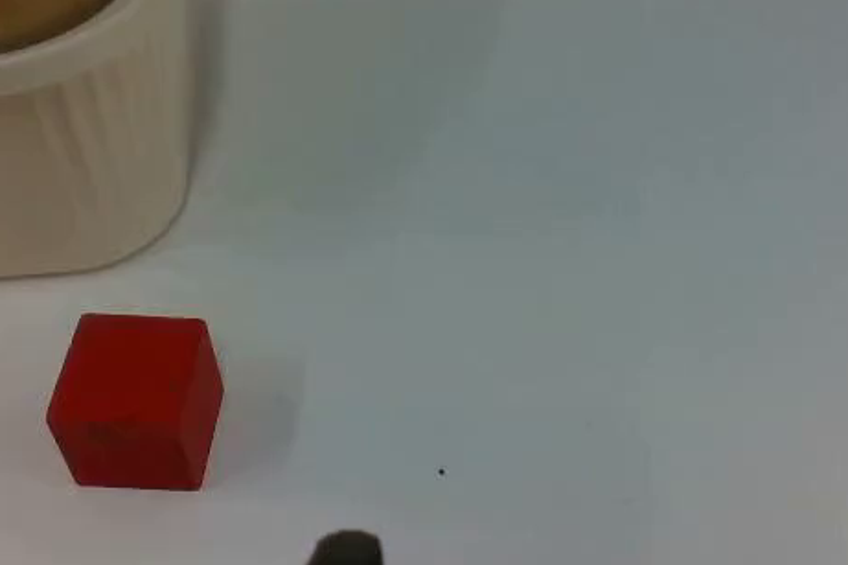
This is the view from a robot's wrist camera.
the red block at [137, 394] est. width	7 centimetres
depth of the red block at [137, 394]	41 centimetres
